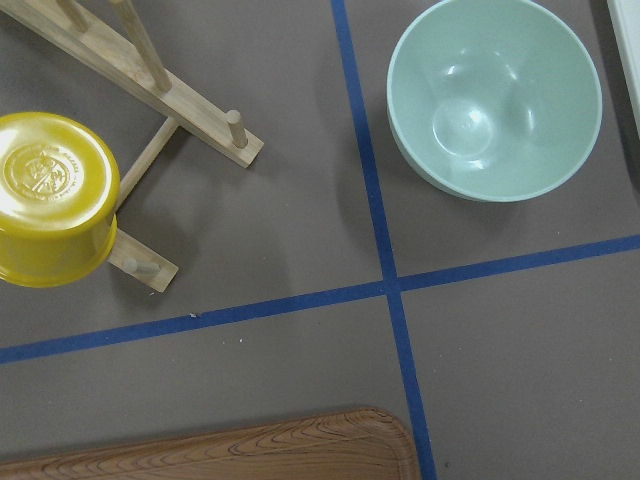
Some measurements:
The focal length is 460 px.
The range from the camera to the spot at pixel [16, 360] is 30.2 centimeters.
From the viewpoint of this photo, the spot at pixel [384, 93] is 33.5 centimeters away.
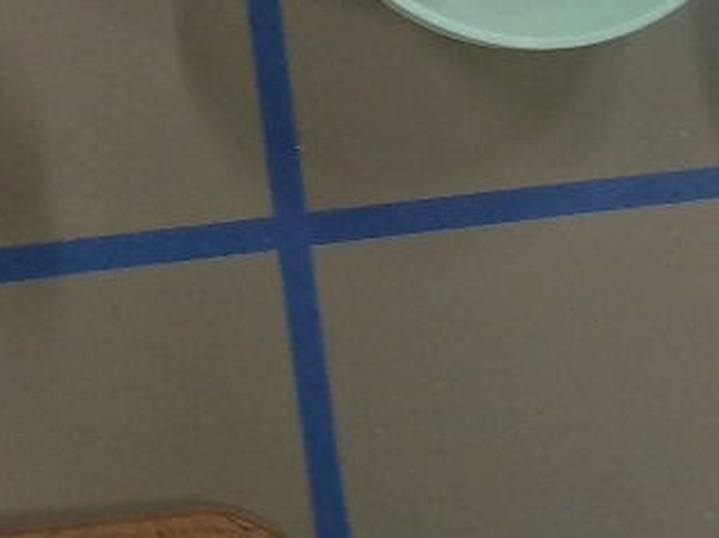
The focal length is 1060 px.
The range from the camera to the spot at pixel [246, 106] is 31.7 centimeters.
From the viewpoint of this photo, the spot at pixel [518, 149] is 32.6 centimeters away.
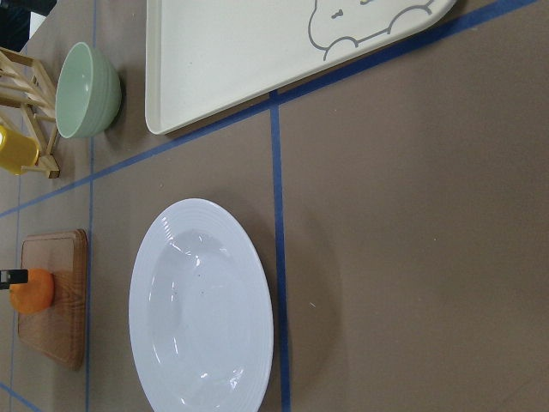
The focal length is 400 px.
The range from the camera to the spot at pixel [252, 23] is 38.2 centimeters.
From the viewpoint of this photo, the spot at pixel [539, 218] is 21.4 centimeters away.
